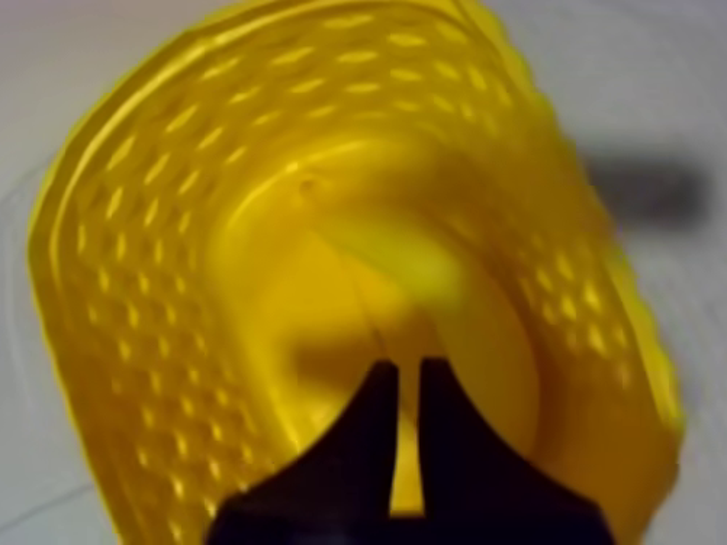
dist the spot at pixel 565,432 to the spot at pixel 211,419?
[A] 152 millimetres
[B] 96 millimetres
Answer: [A]
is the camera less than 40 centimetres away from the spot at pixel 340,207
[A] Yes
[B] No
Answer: [A]
